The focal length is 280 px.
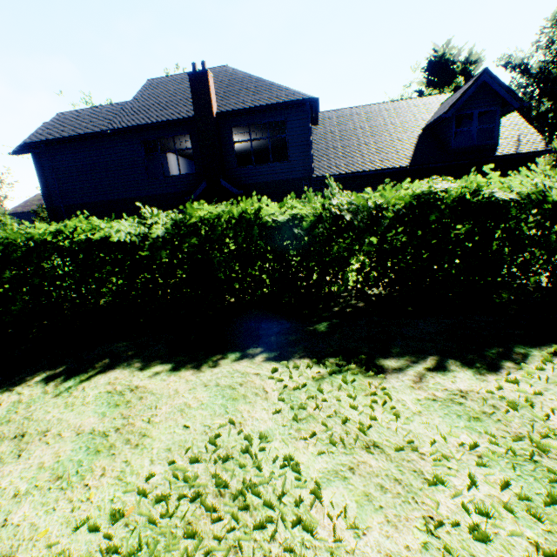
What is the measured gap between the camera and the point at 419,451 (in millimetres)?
2605

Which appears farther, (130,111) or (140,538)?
(130,111)

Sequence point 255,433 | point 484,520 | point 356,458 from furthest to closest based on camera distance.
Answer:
point 255,433, point 356,458, point 484,520

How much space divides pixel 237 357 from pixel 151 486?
203 centimetres

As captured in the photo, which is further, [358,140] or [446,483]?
[358,140]

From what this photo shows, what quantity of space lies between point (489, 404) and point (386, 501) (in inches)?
63.8

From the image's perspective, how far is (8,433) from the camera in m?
3.41

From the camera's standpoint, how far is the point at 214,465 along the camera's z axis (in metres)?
2.46

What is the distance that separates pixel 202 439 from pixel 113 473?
2.54 ft

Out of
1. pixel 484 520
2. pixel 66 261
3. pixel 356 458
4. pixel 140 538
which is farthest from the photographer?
pixel 66 261

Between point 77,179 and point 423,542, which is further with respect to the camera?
point 77,179

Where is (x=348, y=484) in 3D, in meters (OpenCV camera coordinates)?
(0.59, 1.74, 2.36)

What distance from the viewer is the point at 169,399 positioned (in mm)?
3387

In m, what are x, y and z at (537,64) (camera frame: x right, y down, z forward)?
(39.86, -32.89, 42.88)

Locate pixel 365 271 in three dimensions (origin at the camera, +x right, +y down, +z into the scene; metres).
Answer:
(1.61, -0.12, 5.11)

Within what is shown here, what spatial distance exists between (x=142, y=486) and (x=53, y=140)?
19.1 metres

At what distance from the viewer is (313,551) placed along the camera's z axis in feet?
6.33

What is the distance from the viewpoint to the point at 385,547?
75.5 inches

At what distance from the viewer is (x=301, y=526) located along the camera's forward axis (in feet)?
6.72

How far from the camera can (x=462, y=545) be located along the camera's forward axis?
190cm

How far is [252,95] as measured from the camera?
14.3 meters

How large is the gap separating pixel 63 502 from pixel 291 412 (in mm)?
2099

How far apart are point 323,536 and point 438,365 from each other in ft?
8.13
